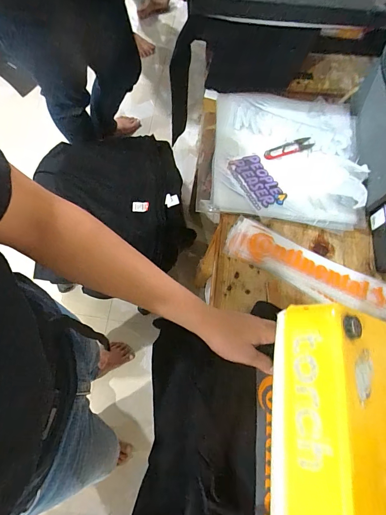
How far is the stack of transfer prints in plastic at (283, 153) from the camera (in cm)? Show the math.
Endpoints: (214, 148), (368, 172)
Physical size ≈ 33.0 cm
Size in pixels = √((368 - 214)² + (172 - 148)²) = 156 px
Focal length ≈ 310 px
Depth = focal length × physical size / size in pixels = 310 × 33.0 / 156 = 65.6 cm
